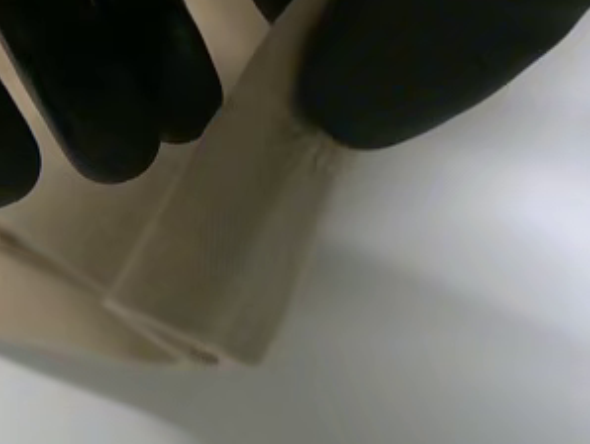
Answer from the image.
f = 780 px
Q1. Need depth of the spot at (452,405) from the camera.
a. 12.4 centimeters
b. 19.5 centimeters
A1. b.

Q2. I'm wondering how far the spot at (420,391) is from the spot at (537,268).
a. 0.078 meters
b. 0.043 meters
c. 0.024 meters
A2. b.

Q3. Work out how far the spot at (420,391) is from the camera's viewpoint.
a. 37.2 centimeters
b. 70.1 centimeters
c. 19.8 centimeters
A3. c.

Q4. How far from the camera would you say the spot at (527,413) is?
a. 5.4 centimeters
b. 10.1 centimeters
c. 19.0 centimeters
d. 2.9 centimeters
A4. c.

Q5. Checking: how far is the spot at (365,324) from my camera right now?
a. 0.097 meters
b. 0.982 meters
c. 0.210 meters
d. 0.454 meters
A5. c.

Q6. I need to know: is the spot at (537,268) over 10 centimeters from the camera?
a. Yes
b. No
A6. a.

